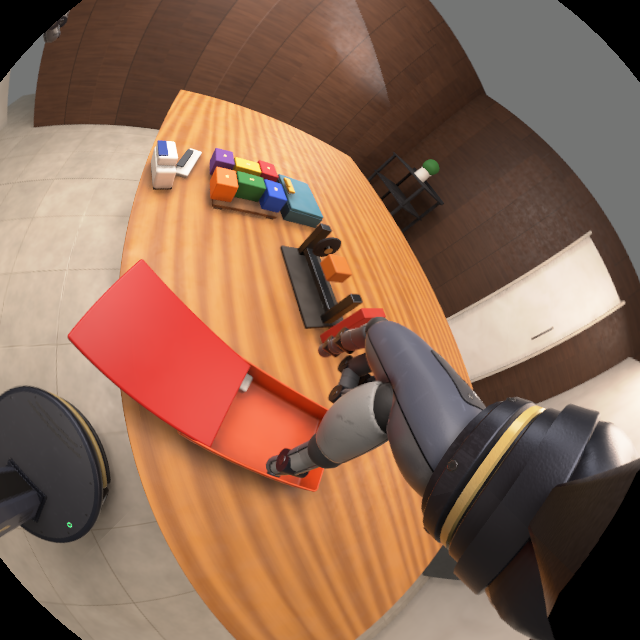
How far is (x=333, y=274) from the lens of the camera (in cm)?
48.5

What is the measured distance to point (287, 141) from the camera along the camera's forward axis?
0.96 meters

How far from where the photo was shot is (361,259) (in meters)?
0.80

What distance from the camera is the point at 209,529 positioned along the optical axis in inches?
8.77

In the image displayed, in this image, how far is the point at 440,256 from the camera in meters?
2.60

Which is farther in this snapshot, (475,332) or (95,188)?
(475,332)

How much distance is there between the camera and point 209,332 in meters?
0.30

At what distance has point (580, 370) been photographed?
4.437 ft

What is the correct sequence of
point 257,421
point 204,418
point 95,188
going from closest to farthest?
point 204,418 < point 257,421 < point 95,188

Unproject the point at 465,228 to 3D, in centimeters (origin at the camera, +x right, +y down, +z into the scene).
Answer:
(170.6, -107.3, 231.8)

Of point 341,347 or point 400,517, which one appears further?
point 400,517

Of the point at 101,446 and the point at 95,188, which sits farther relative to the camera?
the point at 95,188

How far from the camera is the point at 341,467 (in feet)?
1.32

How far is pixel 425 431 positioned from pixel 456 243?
2.99 meters

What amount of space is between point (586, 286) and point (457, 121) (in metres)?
2.59

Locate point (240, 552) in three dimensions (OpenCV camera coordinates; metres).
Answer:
(-0.119, 0.348, 0.224)

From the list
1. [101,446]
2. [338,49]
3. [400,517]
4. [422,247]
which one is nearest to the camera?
[400,517]

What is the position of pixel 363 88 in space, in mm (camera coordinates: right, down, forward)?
(468, -2491, 1697)

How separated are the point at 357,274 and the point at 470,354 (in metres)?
2.18

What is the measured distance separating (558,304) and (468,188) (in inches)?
66.09

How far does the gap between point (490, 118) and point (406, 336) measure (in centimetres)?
371.0

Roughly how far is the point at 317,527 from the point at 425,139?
3.93m

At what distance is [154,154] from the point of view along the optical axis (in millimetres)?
380
